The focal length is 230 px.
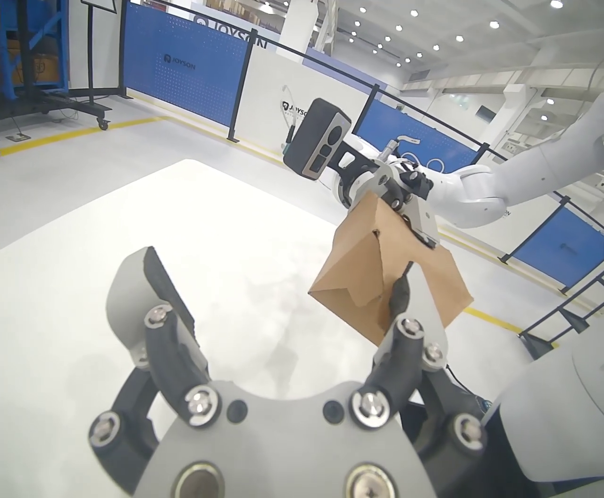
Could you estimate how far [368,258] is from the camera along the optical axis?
0.465ft

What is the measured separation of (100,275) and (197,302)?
0.446ft

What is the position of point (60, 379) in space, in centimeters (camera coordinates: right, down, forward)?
(-22.4, 12.4, 20.1)

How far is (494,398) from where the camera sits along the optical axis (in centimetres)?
123.0

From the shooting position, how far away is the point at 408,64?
17.325ft

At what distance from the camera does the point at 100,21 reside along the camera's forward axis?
200.8 centimetres

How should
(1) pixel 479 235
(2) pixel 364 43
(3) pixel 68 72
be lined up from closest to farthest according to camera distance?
(3) pixel 68 72, (1) pixel 479 235, (2) pixel 364 43

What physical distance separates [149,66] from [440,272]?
3.78m

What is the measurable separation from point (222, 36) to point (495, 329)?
153.58 inches

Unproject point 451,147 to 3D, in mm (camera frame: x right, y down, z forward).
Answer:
(1941, -1266, 2589)

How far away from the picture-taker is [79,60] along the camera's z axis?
202.0 centimetres

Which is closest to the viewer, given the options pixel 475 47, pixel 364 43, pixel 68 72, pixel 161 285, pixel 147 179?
pixel 161 285

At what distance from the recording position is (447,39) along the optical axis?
4.28m

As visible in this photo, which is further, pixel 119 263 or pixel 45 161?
pixel 45 161

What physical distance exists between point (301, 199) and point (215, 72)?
1.82m

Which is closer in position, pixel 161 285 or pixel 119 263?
pixel 161 285

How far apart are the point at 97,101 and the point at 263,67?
1.95 meters

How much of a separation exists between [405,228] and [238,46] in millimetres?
3144

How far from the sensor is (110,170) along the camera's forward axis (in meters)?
1.51

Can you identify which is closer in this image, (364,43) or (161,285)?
(161,285)

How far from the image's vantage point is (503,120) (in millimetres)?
3878

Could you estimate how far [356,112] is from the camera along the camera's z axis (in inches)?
99.21

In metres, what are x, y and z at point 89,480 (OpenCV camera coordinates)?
(-0.164, 0.188, 0.160)
